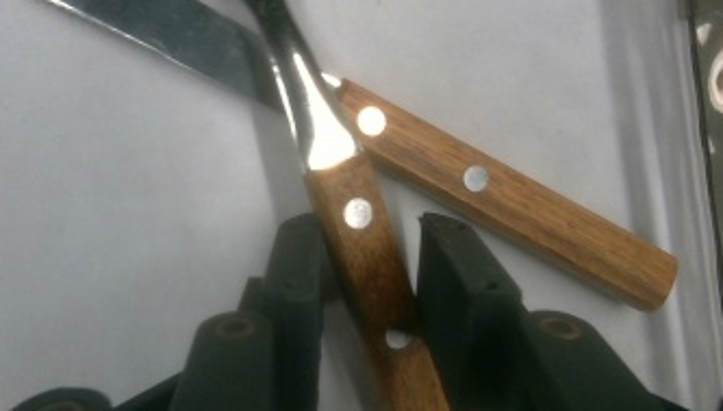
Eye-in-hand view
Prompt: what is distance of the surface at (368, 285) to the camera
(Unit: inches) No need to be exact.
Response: Somewhere near 3in.

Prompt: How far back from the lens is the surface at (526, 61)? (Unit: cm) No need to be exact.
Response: The camera is 13cm from the surface at (526, 61).

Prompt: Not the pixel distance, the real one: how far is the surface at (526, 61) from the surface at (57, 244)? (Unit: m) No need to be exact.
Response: roughly 0.12m

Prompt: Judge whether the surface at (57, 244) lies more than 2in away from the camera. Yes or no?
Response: Yes

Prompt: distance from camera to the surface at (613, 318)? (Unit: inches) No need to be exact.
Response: 5in from the camera.

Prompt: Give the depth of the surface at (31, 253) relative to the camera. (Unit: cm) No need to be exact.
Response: I'd estimate 10cm.

